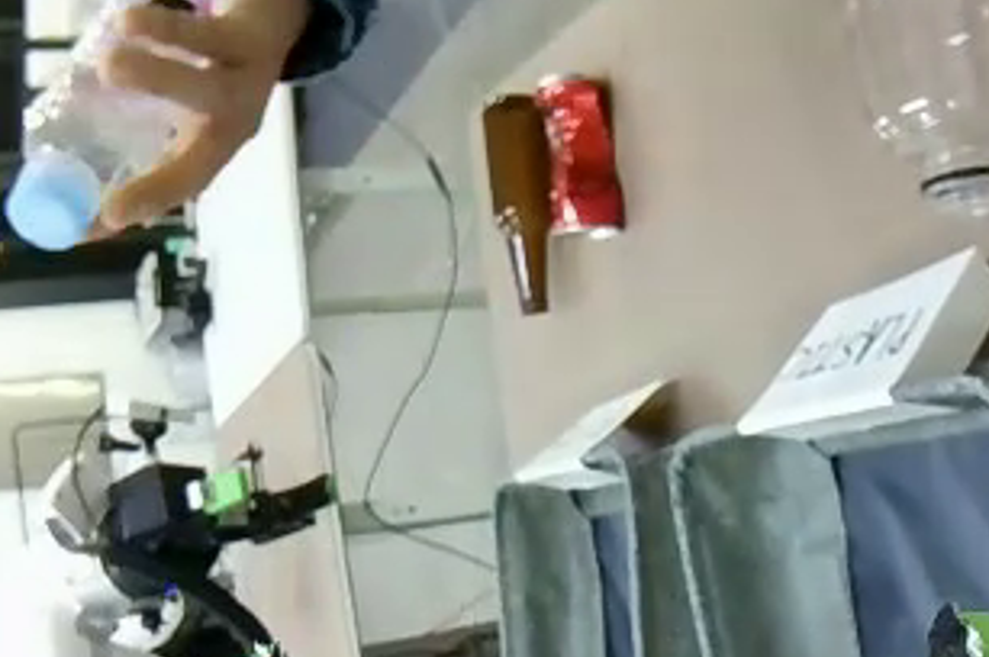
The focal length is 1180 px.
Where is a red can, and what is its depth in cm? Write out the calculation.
Position in the image: (587, 207)
Endpoints: (570, 76), (590, 233)
Span in the image = sqrt((590 - 570)^2 + (233 - 76)^2) = 158 px
Physical span ≈ 12.7 cm
Depth = focal length * physical span / span in the image = 1180 * 12.7 / 158 = 94.8 cm
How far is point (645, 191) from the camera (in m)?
0.88
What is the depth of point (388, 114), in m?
3.61
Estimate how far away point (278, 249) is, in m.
2.03
